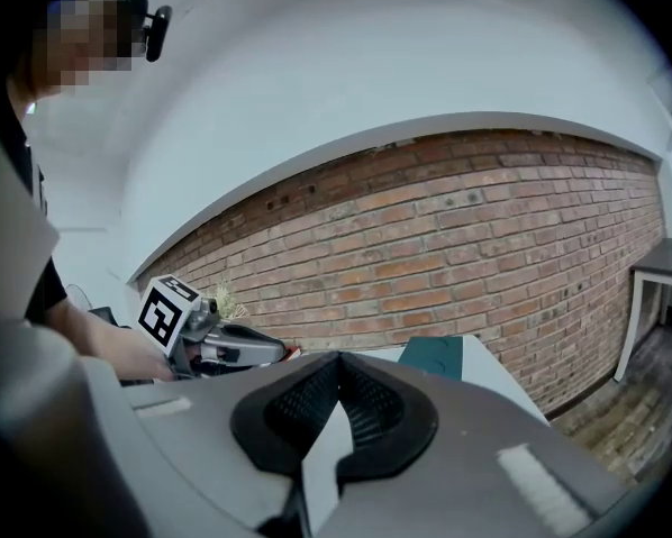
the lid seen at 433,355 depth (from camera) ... 34.8 cm
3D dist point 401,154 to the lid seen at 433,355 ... 62.1 cm
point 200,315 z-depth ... 18.4 cm
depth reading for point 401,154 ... 49.5 cm
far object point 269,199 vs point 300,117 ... Point 269,199
